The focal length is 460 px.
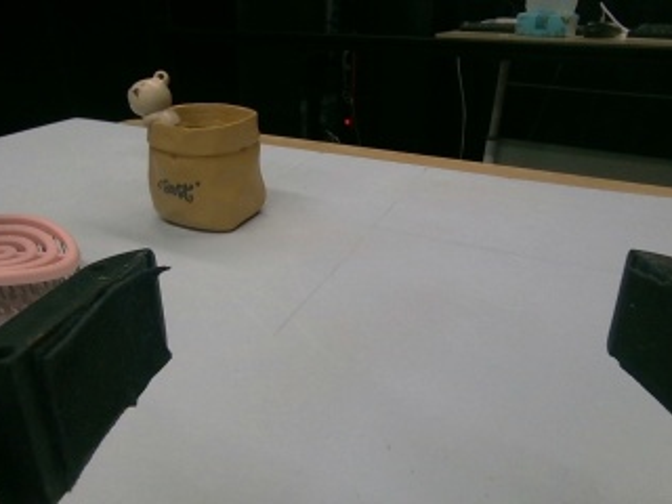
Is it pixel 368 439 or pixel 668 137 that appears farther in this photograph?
pixel 668 137

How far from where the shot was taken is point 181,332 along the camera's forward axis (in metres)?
0.23

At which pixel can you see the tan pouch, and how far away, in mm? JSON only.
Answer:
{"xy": [206, 166], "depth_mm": 307}

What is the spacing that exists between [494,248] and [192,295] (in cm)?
19.7

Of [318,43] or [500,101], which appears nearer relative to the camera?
[318,43]

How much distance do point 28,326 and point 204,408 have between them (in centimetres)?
14.2

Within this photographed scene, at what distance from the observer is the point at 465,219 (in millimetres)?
349

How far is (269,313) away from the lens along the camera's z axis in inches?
9.77

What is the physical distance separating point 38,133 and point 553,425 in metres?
0.64

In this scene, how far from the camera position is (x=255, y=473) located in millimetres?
164

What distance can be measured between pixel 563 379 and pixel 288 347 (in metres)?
0.13

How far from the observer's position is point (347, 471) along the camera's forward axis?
0.539 ft

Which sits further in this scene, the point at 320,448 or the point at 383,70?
the point at 383,70

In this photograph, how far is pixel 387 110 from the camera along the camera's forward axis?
1.86 meters

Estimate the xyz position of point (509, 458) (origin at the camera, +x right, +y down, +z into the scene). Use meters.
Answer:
(0.065, 0.077, 0.167)

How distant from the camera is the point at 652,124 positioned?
4.650 feet

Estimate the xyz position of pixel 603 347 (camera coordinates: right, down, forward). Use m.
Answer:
(0.130, 0.047, 0.217)

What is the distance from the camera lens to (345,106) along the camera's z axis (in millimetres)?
2035
